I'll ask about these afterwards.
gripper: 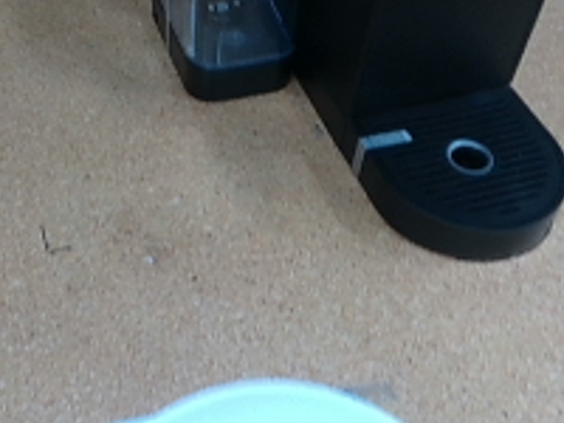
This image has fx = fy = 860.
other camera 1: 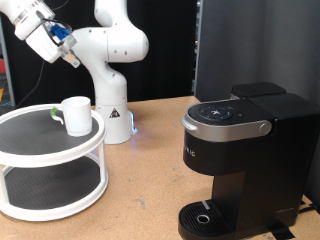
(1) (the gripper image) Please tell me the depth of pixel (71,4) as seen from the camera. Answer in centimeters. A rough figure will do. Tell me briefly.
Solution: The z-distance from the camera to pixel (71,4) is 64 cm.
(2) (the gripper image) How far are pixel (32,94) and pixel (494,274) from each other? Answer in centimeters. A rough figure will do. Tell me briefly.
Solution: The segment joining pixel (32,94) and pixel (494,274) has a length of 32 cm.
